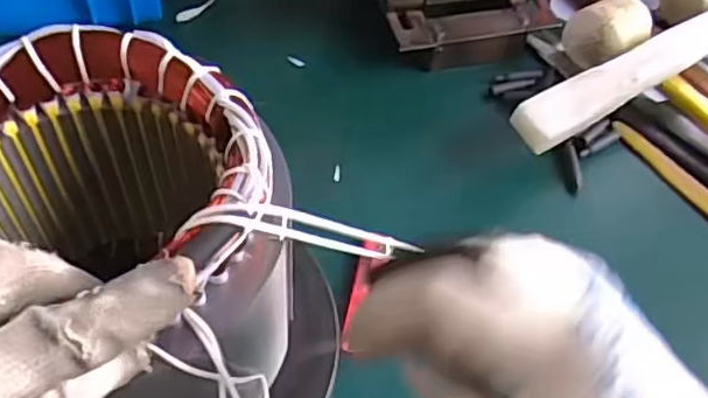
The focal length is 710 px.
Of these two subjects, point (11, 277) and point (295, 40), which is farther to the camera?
point (295, 40)

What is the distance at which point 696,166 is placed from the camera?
0.508 metres

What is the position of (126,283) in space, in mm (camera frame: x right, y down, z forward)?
(-68, 25, 213)

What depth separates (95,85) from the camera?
314 millimetres

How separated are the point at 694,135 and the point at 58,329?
0.465 meters

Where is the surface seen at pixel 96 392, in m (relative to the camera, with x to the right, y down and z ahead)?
(-0.080, 0.060, 0.223)

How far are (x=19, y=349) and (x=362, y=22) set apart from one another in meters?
0.419

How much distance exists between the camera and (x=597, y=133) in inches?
20.43

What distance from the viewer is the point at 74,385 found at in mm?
219

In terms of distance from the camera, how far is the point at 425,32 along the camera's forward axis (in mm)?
540

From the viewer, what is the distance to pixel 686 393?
9.44 inches

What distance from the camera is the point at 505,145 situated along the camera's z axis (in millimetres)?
501

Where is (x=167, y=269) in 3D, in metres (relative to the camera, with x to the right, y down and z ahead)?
(-0.057, 0.021, 0.218)

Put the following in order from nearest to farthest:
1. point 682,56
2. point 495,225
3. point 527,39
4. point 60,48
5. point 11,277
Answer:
point 11,277
point 60,48
point 495,225
point 682,56
point 527,39

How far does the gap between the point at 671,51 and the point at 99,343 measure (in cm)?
46.3

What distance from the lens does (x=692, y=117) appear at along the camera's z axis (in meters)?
0.521

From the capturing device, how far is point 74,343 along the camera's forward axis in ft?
0.657

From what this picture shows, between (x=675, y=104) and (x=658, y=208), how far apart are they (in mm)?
90

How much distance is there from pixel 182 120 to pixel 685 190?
368mm

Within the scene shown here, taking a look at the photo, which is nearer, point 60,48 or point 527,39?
point 60,48

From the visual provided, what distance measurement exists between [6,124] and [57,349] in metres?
0.140

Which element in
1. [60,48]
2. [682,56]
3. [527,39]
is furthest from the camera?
[527,39]

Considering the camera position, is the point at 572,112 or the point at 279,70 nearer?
the point at 572,112
